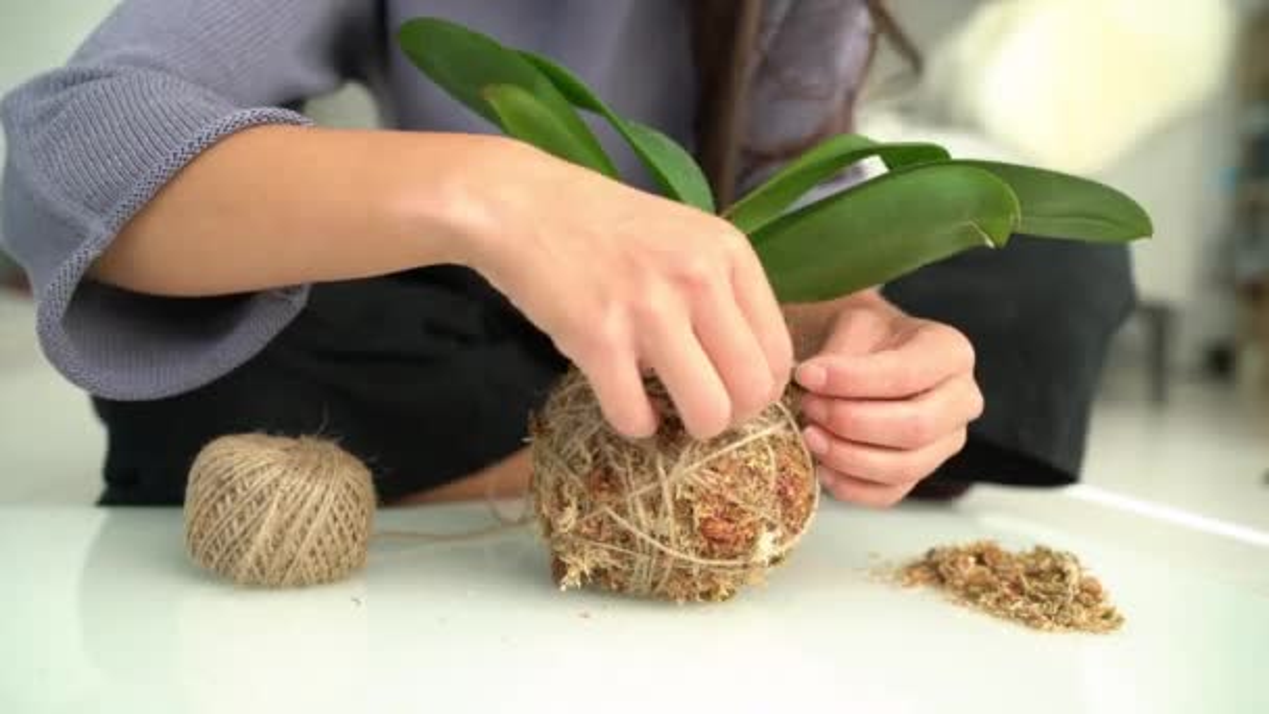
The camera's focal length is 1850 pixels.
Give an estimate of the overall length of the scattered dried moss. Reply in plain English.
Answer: Tip to tip, the scattered dried moss measures about 0.096 m.
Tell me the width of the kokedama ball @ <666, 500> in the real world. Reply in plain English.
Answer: The real width of the kokedama ball @ <666, 500> is roughly 0.111 m.
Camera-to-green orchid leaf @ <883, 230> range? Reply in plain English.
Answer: The green orchid leaf @ <883, 230> appears at a camera distance of 0.721 m.
